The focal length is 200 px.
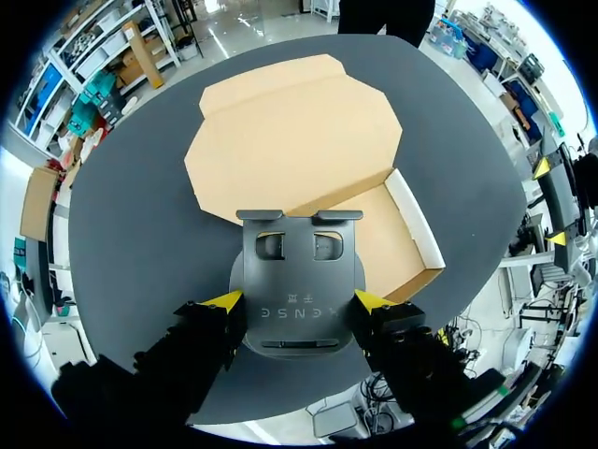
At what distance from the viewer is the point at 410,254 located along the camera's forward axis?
229 millimetres

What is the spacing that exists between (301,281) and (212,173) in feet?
0.490

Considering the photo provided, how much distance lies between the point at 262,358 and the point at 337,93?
34.0 cm

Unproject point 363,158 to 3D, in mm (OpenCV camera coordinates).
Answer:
(71, -69, 207)

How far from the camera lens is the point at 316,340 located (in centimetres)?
9.5

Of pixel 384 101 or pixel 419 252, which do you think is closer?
pixel 384 101

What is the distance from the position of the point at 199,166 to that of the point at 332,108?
6.26 inches

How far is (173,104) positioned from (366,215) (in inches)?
17.08

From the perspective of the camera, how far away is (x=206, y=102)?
0.176 metres

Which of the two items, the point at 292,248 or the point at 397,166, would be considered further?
the point at 397,166

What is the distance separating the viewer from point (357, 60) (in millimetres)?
326

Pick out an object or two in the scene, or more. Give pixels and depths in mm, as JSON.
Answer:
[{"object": "dark grey metal phone stand", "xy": [299, 299], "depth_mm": 95}, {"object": "tray", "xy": [385, 235], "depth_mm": 235}]

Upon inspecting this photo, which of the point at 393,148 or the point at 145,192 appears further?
the point at 145,192

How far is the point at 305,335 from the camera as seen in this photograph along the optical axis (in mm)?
95

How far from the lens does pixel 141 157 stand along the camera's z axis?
0.273 meters

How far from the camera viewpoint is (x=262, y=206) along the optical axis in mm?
196

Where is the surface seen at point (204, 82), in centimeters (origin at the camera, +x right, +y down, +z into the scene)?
(-20.9, -29.6, 31.3)

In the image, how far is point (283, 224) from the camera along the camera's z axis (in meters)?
0.097
